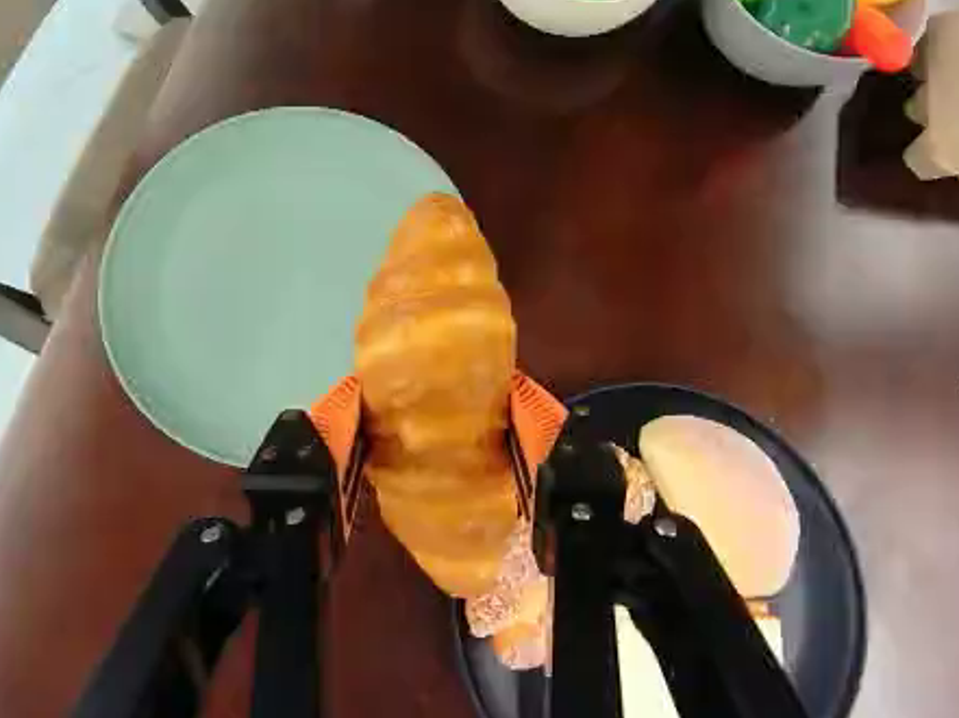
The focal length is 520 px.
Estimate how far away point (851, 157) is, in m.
0.416
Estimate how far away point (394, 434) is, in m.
0.170
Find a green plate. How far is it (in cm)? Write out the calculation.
Location: (248, 244)
Edges: (158, 425), (337, 112)
Size in the image = sqrt((337 - 158)^2 + (425 - 112)^2) = 361 px
Real size: about 25.4 cm
Depth = focal length * real size / size in the image = 520 * 25.4 / 361 = 36.6 cm
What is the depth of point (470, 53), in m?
0.427
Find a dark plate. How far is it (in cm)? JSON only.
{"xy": [818, 605], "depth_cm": 32.8}
